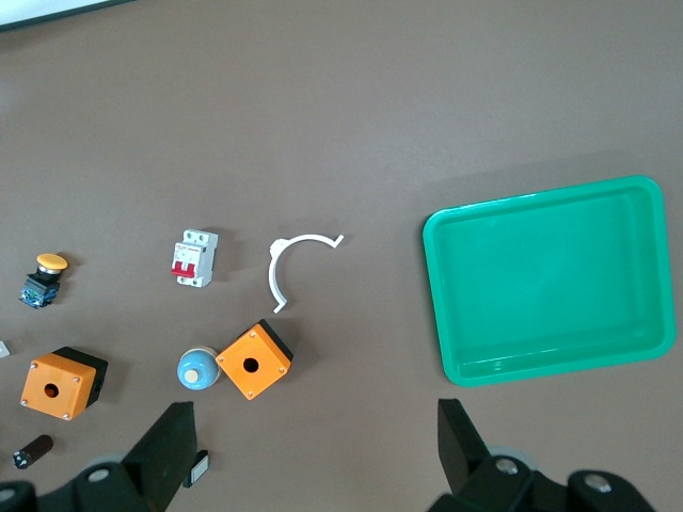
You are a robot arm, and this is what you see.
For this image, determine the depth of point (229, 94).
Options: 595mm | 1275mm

595mm

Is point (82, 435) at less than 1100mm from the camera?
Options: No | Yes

Yes

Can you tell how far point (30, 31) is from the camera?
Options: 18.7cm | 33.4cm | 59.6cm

59.6cm

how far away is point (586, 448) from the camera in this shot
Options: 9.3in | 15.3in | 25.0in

25.0in

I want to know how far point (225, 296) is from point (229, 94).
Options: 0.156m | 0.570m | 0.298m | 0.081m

0.298m

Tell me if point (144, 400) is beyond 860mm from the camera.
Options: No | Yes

No

